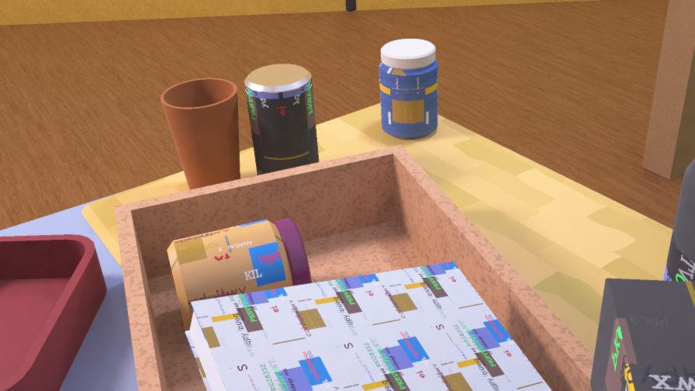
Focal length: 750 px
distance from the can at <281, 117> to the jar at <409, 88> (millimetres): 173
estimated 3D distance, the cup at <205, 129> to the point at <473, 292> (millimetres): 345
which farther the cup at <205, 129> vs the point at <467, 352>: cup at <205, 129>
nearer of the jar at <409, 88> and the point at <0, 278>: point at <0, 278>
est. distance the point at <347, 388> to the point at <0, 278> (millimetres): 417
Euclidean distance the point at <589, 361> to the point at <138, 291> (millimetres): 303
